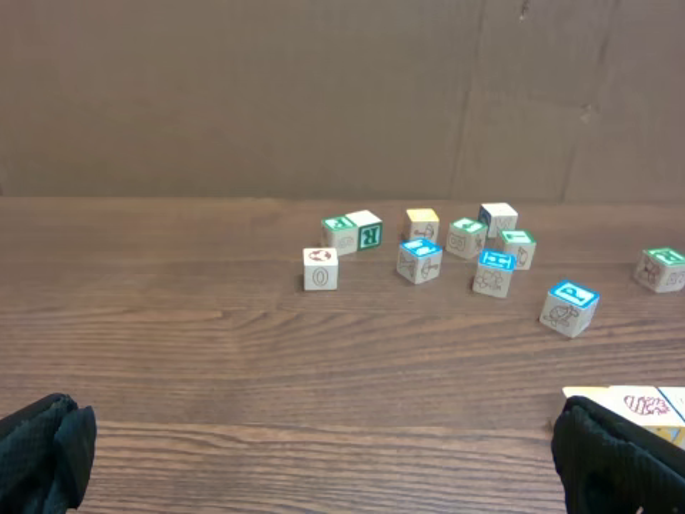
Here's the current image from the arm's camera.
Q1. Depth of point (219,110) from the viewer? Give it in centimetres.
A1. 57.1 centimetres

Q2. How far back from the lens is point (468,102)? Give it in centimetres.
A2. 56.6 centimetres

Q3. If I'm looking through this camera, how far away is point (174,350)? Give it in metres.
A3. 0.353 metres

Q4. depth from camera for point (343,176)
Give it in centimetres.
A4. 61.7 centimetres

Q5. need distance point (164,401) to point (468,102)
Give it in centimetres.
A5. 47.0 centimetres

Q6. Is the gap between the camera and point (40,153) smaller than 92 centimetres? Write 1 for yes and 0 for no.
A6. 1

